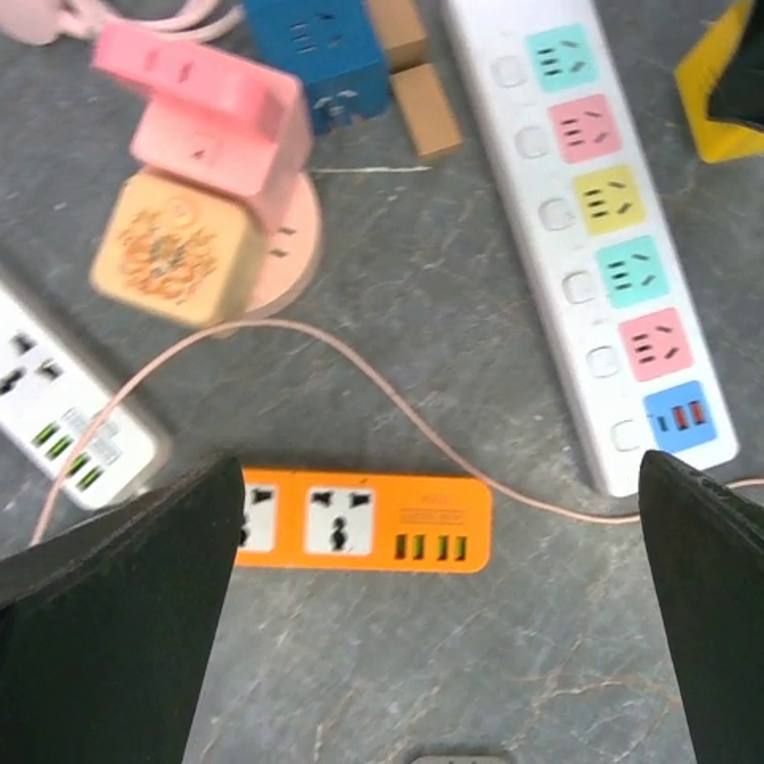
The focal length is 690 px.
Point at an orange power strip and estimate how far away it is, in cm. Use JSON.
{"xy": [335, 521], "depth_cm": 35.2}
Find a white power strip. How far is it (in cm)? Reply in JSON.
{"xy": [532, 48], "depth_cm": 37.9}
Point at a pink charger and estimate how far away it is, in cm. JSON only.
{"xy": [250, 123], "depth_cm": 26.0}
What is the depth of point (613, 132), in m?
0.380
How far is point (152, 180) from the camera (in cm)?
29.9
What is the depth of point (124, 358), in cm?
37.8
